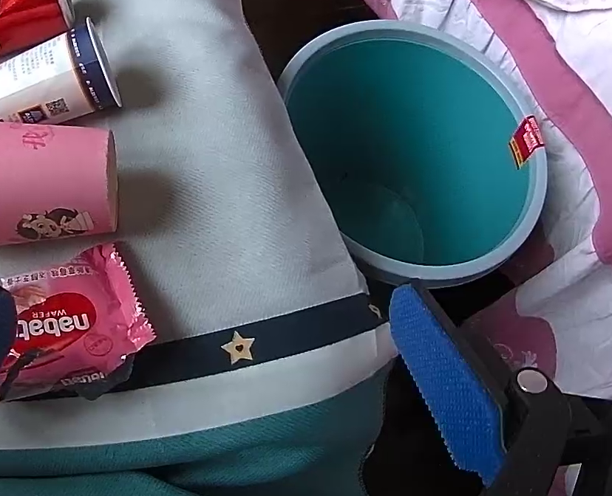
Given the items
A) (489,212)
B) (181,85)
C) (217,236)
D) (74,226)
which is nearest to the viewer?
(74,226)

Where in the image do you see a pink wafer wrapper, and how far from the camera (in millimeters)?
(71,327), 184 millimeters

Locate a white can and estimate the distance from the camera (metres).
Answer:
[34, 91], 0.205 metres

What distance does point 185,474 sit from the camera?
0.209 metres

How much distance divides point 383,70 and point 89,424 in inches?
15.18

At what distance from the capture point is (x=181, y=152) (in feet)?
0.814

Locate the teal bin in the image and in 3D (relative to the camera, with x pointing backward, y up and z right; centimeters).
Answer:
[418,142], at (-49.3, 11.3, 13.0)

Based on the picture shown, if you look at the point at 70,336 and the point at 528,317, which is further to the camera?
the point at 528,317

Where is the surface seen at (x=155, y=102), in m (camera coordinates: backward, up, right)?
(-0.258, 0.089, -0.092)

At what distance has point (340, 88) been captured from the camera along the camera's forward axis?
0.418 m

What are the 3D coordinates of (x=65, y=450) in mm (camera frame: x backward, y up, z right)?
(-186, -107, -109)

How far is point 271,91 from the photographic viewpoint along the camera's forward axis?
28.7 centimetres

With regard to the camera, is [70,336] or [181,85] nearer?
[70,336]

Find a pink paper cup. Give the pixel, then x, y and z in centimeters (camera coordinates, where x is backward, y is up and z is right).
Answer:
(26, 187), at (-17.4, 2.4, -12.3)

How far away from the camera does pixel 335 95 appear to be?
1.393ft

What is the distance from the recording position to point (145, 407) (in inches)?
7.89

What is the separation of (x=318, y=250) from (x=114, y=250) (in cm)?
10.7

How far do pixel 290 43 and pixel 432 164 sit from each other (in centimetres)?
62.3

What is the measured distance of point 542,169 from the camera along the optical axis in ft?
1.107

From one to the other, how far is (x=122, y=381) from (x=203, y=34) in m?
0.228

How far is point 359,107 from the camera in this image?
458 millimetres
